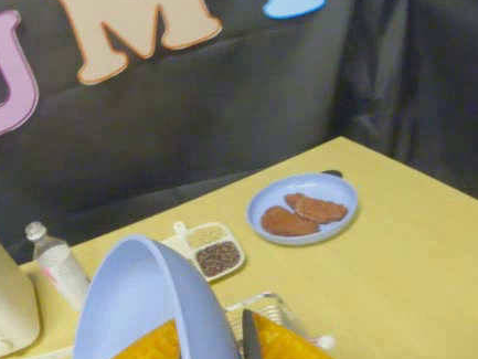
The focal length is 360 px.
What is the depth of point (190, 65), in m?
0.828
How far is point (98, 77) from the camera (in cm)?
77.9
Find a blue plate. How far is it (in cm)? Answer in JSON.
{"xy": [317, 185], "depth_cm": 71.4}
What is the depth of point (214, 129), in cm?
91.6
